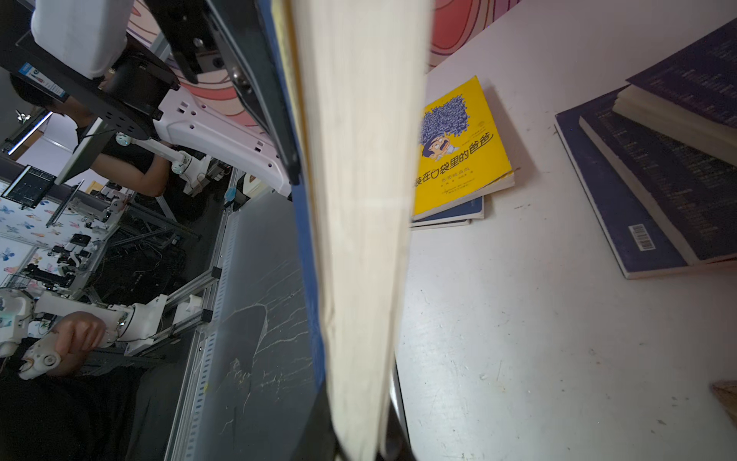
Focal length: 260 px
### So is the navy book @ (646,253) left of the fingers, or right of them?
right

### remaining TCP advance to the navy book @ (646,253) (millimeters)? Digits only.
144

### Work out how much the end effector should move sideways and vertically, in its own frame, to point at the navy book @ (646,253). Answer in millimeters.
right: 267 and down: 37

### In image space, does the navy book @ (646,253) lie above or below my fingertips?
above

